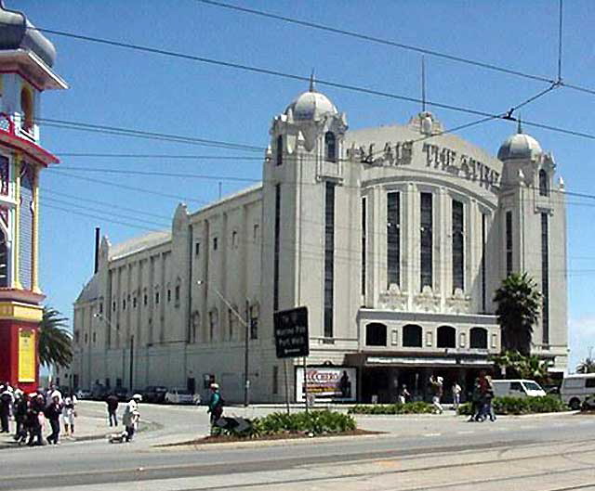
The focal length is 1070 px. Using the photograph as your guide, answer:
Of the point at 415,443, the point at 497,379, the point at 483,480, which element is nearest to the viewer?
the point at 483,480

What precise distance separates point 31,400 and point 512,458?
51.7ft

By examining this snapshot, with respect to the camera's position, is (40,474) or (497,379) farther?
(497,379)

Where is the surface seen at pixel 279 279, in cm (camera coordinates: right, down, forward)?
(-127, 240, 7500)

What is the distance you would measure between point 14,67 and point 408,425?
76.4ft

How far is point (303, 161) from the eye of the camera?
7450 centimetres

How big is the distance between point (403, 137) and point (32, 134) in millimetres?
36554

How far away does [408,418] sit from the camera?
46.9 meters

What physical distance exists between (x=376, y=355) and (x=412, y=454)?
49714 millimetres

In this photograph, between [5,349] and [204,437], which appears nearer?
[204,437]

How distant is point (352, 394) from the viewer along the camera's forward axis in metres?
74.5

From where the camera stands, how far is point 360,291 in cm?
7644

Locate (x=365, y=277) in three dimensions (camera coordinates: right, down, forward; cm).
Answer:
(495, 236, 7775)

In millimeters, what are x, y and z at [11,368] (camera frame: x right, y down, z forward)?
(-12333, 5294, 46312)

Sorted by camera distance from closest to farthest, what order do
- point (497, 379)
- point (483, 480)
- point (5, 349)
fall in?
point (483, 480)
point (5, 349)
point (497, 379)

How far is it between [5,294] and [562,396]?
30302mm

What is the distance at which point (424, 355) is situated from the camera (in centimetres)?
7762

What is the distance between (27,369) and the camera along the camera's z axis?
1873 inches

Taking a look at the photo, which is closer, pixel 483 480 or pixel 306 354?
pixel 483 480

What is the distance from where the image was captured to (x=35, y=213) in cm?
4988

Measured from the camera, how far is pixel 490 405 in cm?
4278

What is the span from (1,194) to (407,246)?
3905 cm

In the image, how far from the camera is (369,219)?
7825 cm
